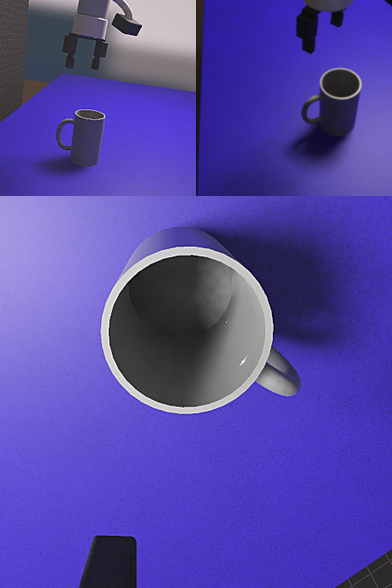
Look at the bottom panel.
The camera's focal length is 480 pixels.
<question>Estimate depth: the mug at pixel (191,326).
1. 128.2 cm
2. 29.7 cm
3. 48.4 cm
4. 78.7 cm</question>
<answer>2</answer>
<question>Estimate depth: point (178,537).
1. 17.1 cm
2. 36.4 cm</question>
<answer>2</answer>
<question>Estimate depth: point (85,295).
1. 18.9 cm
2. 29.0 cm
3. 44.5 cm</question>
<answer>2</answer>
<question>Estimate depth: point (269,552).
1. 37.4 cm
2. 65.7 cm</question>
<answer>1</answer>
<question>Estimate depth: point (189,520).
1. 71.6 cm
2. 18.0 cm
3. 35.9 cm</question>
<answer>3</answer>
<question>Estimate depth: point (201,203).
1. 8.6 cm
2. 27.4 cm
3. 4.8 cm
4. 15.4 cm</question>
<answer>2</answer>
